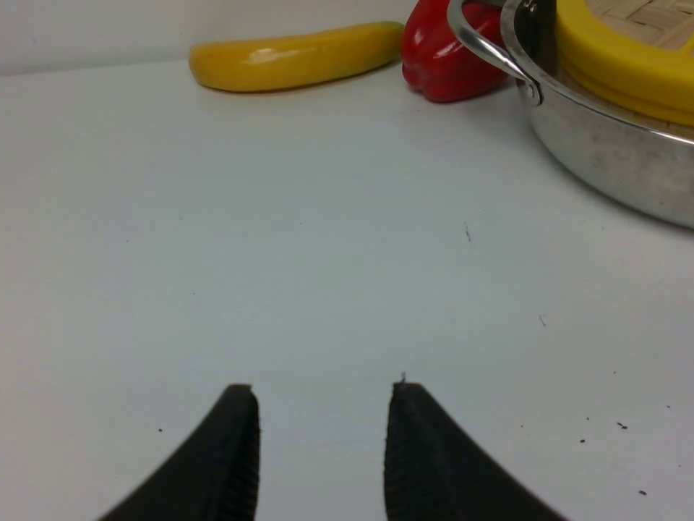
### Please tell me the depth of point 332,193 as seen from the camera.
39.1 cm

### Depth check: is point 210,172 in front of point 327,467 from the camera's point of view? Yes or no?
no

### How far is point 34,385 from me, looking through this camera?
28.8 cm

